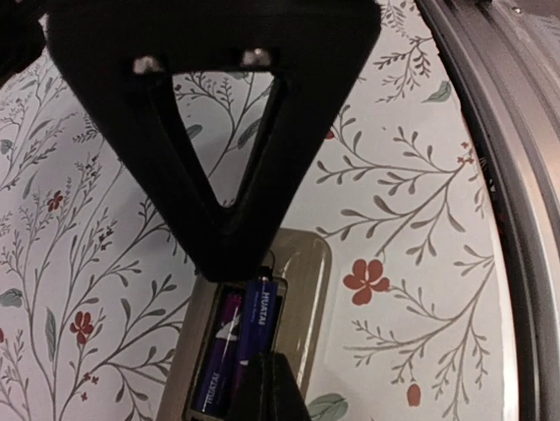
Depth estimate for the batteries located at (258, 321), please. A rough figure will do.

10 centimeters.

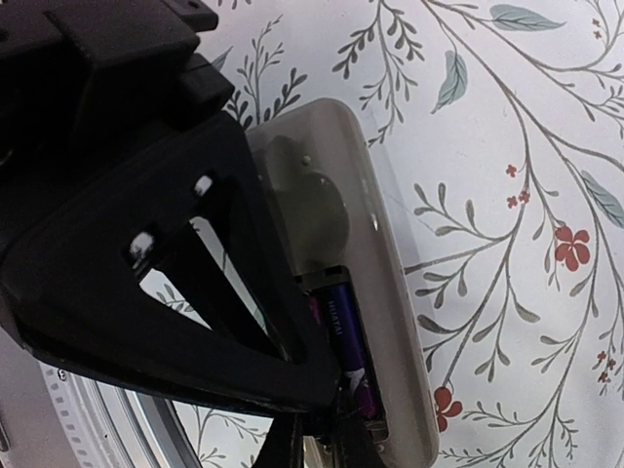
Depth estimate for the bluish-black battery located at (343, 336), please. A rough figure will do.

9 centimeters.

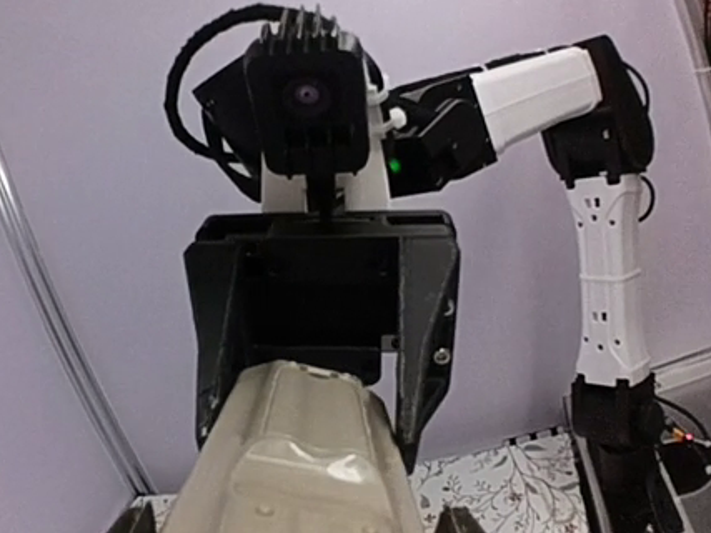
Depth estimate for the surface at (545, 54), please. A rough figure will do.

41 centimeters.

